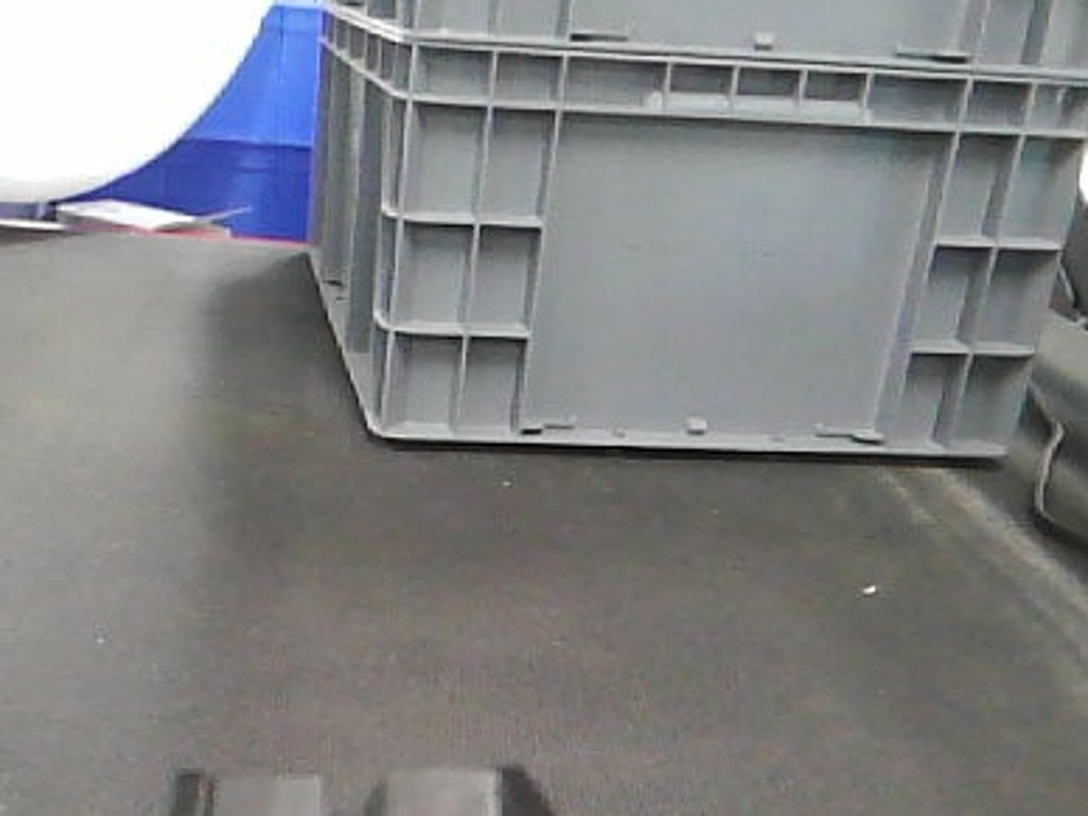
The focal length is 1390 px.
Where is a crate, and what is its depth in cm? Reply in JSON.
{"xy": [702, 172], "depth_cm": 80.4}
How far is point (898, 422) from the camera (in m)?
0.860
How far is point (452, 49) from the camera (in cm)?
76.4
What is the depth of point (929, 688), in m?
0.595
